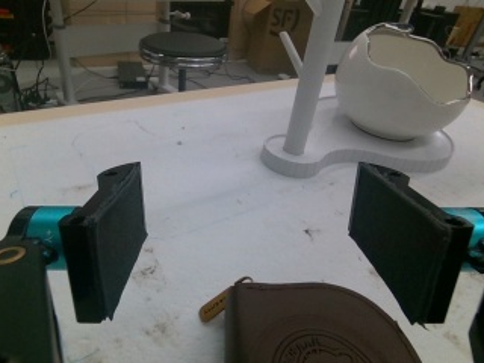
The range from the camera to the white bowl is 11.9 inches.
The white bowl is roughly 5.0 inches across.
